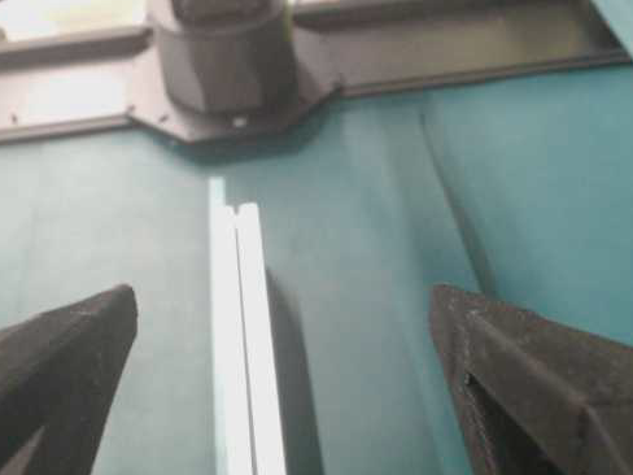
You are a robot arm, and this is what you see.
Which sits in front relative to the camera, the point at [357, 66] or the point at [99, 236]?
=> The point at [99, 236].
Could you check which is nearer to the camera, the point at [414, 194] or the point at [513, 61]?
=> The point at [414, 194].
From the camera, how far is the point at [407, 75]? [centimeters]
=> Approx. 77.0 centimetres.
